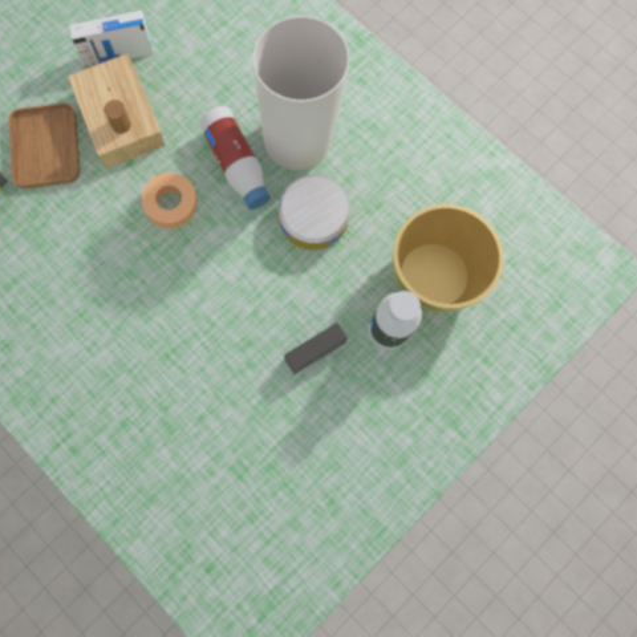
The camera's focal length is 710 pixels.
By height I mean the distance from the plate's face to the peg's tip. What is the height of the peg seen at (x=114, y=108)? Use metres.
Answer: approx. 0.04 meters
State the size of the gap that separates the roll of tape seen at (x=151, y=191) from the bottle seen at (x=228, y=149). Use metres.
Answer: approx. 0.04 meters
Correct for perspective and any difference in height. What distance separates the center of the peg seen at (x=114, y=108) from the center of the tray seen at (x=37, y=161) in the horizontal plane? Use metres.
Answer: approx. 0.10 meters
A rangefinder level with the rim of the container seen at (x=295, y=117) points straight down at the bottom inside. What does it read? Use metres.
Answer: approx. 0.17 meters
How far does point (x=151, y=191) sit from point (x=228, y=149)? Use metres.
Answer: approx. 0.11 meters
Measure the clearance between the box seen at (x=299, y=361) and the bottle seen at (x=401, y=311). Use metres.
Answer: approx. 0.03 meters
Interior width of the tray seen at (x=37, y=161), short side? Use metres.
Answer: approx. 0.08 meters
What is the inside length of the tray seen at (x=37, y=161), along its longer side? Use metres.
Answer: approx. 0.10 meters
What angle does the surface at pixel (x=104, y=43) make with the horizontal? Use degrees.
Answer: approx. 90 deg
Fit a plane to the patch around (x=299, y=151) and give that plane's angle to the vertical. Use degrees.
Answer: approx. 3 deg
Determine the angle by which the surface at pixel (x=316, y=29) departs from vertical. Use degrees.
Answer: approx. 1 deg
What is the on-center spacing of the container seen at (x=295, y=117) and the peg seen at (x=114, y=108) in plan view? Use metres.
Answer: approx. 0.21 meters
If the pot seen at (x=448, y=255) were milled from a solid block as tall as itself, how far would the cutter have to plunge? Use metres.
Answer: approx. 0.07 meters
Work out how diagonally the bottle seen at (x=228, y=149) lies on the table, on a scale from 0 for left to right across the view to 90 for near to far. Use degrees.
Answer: approx. 63 deg
